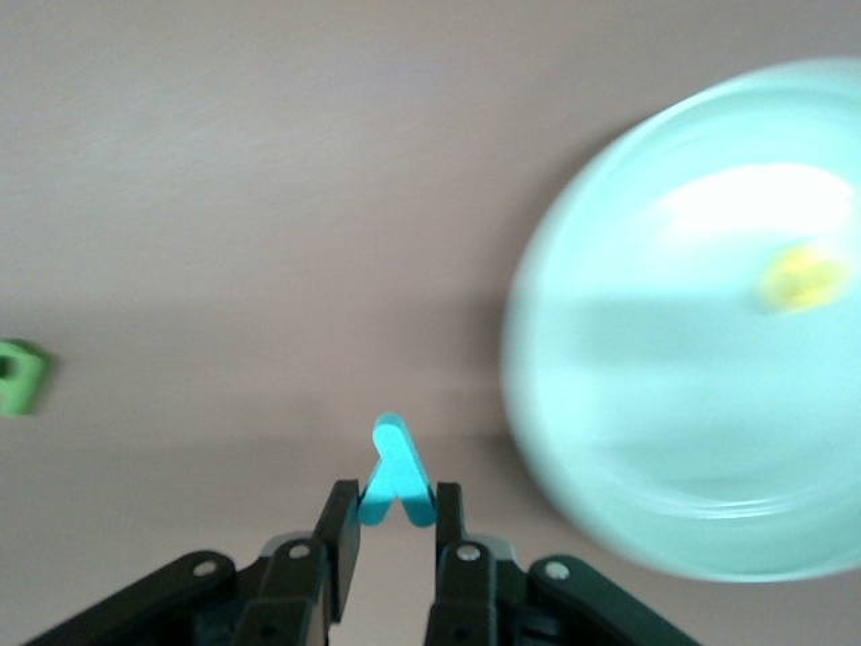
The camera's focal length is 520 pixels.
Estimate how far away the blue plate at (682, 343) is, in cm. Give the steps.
Real span ≈ 18.7 cm
Edges: (682, 104), (682, 573)
Apparent span = 573 − 104 = 469 px
Depth = focal length × real span / apparent span = 520 × 18.7 / 469 = 20.7 cm
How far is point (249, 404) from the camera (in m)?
0.231
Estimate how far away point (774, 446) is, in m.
0.226
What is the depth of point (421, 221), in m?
0.216
